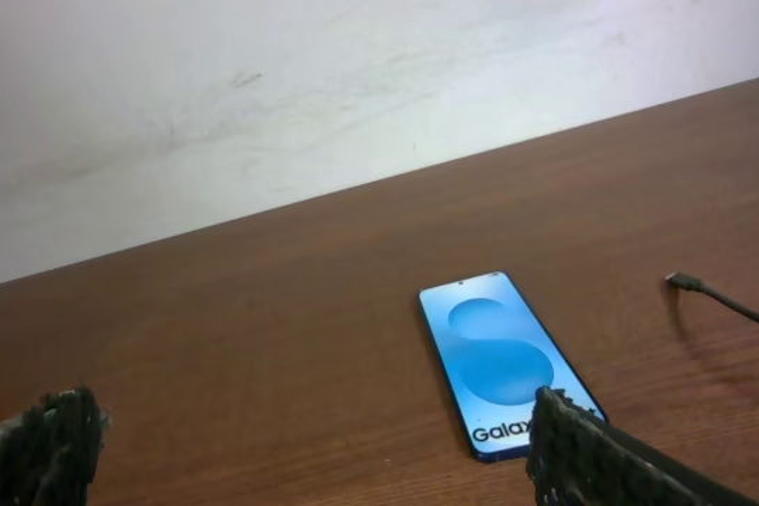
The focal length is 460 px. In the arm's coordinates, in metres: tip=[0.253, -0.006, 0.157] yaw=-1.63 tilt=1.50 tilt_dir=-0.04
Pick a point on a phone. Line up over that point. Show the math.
Phone: pixel (499, 353)
Where the gripper would land: below the picture
Offset right in the picture ≈ 0.077 m
Offset up in the picture ≈ 0.168 m
Picture right, in the arm's axes = (cos(yaw), sin(yaw)) = (cos(-1.63), sin(-1.63)) = (-0.059, -0.998)
Picture up, in the arm's axes = (-sin(yaw), cos(yaw)) = (0.998, -0.059)
Move = offset right · picture right + offset up · picture up = 0.077 · (-0.059, -0.998) + 0.168 · (0.998, -0.059) = (0.163, -0.087) m
New position = tip + move = (0.253, -0.006) + (0.163, -0.087) = (0.416, -0.093) m
Length of the move = √(0.163² + (-0.087)²) = 0.185 m
Already lined up (within 0.02 m)? 0.185 ≥ 0.02, so no
